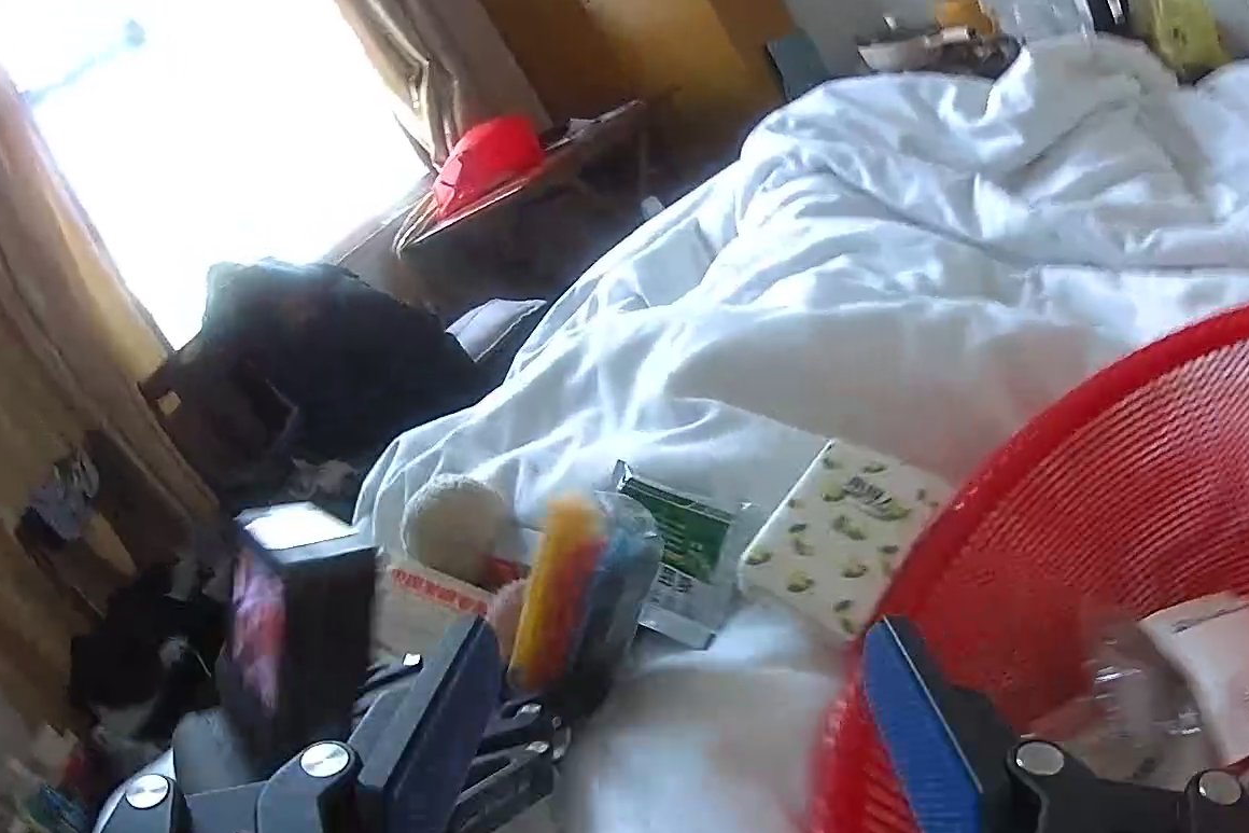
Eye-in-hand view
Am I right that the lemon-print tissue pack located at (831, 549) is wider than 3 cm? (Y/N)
Y
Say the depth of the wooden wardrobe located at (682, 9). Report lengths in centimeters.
About 182.2 cm
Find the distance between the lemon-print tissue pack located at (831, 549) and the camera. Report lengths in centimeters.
About 25.6 cm
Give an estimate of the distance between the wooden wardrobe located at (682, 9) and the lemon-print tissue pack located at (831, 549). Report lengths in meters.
About 2.156 m
